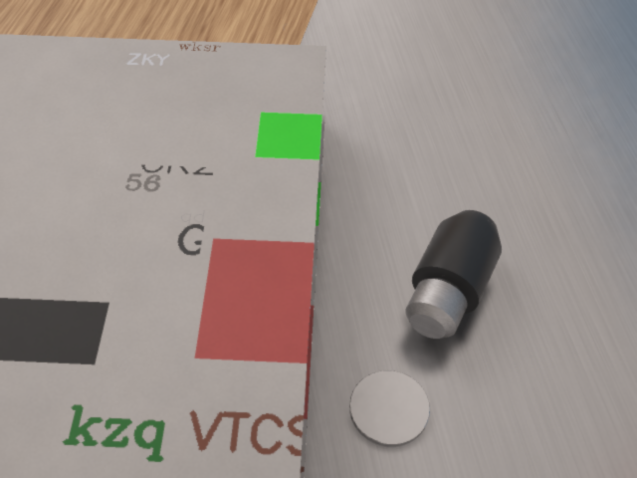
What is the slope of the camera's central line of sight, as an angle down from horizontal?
53°
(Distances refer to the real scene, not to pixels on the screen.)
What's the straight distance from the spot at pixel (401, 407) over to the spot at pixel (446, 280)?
40 millimetres
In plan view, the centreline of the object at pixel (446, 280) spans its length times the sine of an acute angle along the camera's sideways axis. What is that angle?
26°
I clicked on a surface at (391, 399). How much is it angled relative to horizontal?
0°
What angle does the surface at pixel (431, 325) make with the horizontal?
90°
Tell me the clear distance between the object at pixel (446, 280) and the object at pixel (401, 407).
13 millimetres
